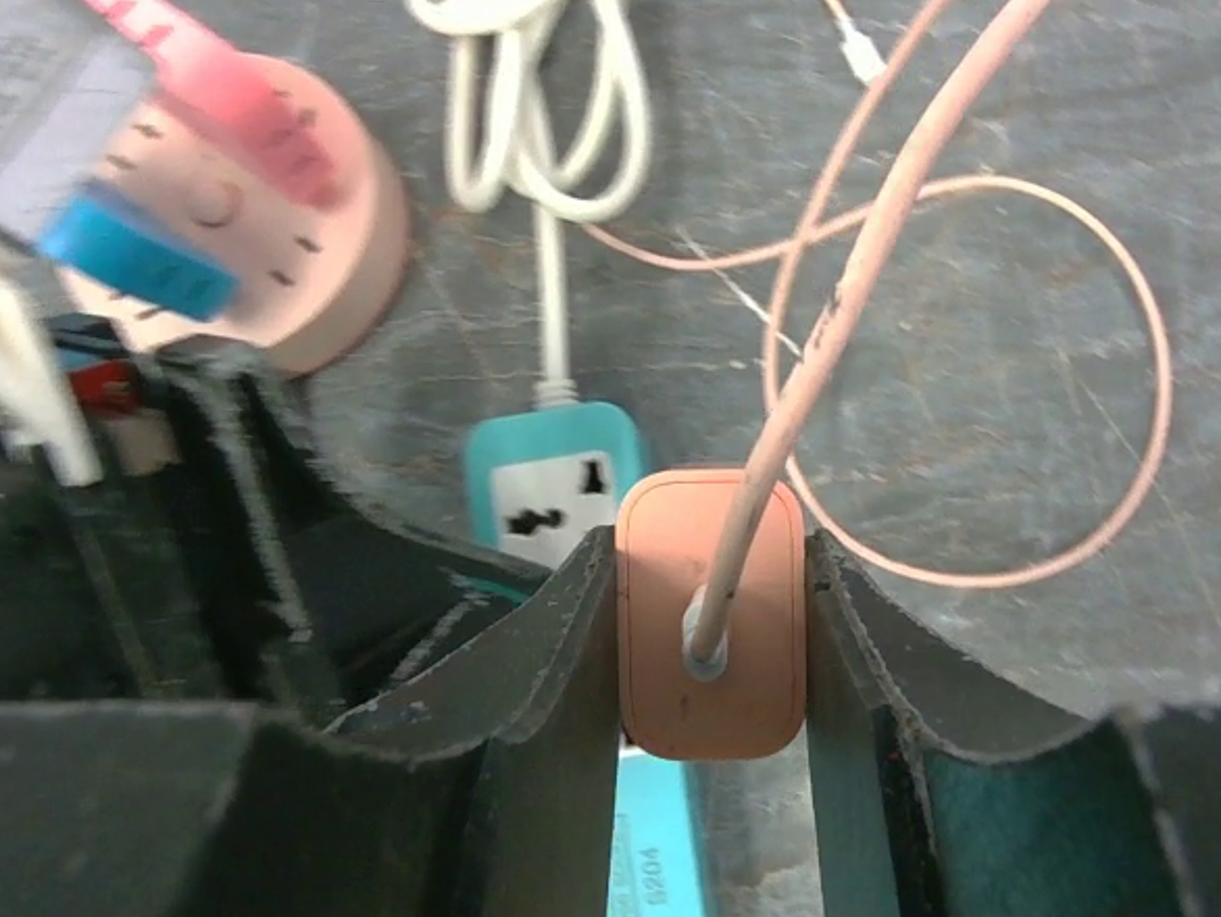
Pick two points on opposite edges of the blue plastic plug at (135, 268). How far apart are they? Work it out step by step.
Actual size ≈ 1.9 cm
Opposite edges: (119, 290), (165, 228)
Size in the image = sqrt((165 - 119)^2 + (290 - 228)^2) = 77 px
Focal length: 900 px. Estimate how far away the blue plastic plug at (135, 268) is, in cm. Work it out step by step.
Depth = focal length * actual size / size in the image = 900 * 1.9 / 77 = 22.2 cm
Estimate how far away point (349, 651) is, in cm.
18.4
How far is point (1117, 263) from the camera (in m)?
0.287
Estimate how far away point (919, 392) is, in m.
0.283
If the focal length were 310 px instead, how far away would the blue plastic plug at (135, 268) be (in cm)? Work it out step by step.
Depth = focal length * actual size / size in the image = 310 * 1.9 / 77 = 7.6 cm
